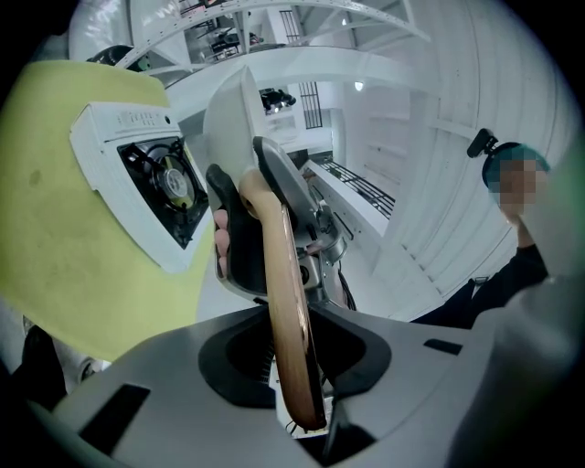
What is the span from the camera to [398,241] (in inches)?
81.41

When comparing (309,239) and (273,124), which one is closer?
(309,239)

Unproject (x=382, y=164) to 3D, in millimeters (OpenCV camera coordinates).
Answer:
(3343, -2616, 4216)

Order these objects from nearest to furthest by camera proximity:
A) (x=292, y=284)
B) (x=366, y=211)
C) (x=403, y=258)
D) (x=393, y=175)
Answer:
1. (x=292, y=284)
2. (x=403, y=258)
3. (x=366, y=211)
4. (x=393, y=175)

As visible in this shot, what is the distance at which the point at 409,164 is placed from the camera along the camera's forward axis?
49.34 inches

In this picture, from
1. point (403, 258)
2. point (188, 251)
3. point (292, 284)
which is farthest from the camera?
point (403, 258)

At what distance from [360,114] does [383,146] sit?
147.2 cm

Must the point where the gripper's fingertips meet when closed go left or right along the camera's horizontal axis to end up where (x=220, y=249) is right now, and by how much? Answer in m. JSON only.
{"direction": "left", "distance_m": 0.071}

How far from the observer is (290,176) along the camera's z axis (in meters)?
0.110

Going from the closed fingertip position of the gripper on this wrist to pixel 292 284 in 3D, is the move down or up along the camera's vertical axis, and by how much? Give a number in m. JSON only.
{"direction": "up", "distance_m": 0.023}

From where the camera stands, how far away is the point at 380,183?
4496 millimetres

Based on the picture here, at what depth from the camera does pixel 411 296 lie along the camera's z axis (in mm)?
1968

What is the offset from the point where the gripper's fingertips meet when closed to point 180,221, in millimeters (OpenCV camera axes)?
(-238, -83, 132)

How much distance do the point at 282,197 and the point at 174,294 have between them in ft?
1.079

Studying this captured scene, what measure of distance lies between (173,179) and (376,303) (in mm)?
3526

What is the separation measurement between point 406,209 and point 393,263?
1.205m

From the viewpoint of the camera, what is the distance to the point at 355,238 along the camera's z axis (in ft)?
11.529

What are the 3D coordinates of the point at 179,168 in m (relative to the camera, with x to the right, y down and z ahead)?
(-0.257, -0.156, 0.249)

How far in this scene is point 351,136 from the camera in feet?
15.171

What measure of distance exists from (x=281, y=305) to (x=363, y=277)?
11.417 feet

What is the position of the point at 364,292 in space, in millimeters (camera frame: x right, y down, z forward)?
(1634, 1260, 2775)

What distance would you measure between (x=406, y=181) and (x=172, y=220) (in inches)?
85.35

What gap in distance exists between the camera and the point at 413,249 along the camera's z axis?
181.2 cm

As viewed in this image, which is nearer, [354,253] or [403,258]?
[403,258]

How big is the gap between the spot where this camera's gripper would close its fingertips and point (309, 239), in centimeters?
6.1

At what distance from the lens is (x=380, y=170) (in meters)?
4.390

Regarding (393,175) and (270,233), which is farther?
(393,175)
